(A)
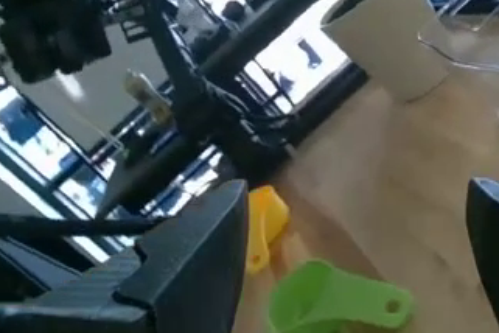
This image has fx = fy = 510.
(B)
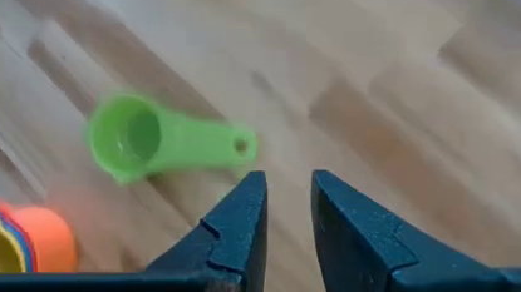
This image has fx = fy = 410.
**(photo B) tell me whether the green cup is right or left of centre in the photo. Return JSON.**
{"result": "left"}

